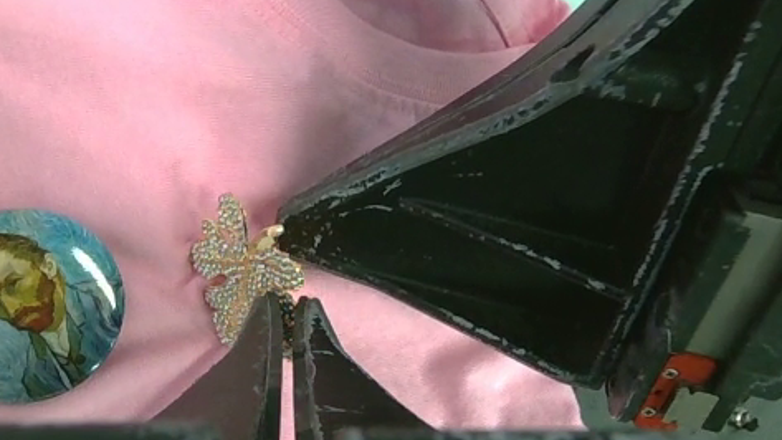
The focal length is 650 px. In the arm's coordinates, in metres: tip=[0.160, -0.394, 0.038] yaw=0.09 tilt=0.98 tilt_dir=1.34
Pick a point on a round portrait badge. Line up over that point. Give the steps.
Round portrait badge: at (20, 308)
Spot straight below the gripper: (249, 307)
Gap right in the image ≈ -0.057 m
Gap up in the image ≈ 0.002 m
Image right, in the arm's axes = (cos(yaw), sin(yaw)) = (cos(0.09), sin(0.09)) = (0.996, 0.090)
Image up, in the arm's axes = (-sin(yaw), cos(yaw)) = (-0.090, 0.996)
Move = gap right × image right + gap up × image up = -0.057 × (0.996, 0.090) + 0.002 × (-0.090, 0.996) = (-0.057, -0.003) m
Goal = tip + move = (0.160, -0.394) + (-0.057, -0.003) = (0.103, -0.397) m
Length of the move = √((-0.057)² + (-0.003)²) = 0.057 m
Already lined up (within 0.02 m)? 0.057 ≥ 0.02, so no
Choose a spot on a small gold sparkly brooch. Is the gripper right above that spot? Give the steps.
Small gold sparkly brooch: at (245, 270)
Spot straight below the gripper: (249, 307)
Gap right in the image ≈ -0.004 m
Gap up in the image ≈ 0.010 m
Image right, in the arm's axes = (cos(yaw), sin(yaw)) = (cos(0.09), sin(0.09)) = (0.996, 0.090)
Image up, in the arm's axes = (-sin(yaw), cos(yaw)) = (-0.090, 0.996)
Move = gap right × image right + gap up × image up = -0.004 × (0.996, 0.090) + 0.010 × (-0.090, 0.996) = (-0.005, 0.010) m
Goal = tip + move = (0.160, -0.394) + (-0.005, 0.010) = (0.155, -0.384) m
Length of the move = √((-0.005)² + 0.010²) = 0.011 m
Lined up (within 0.02 m)? 0.011 < 0.02, so yes
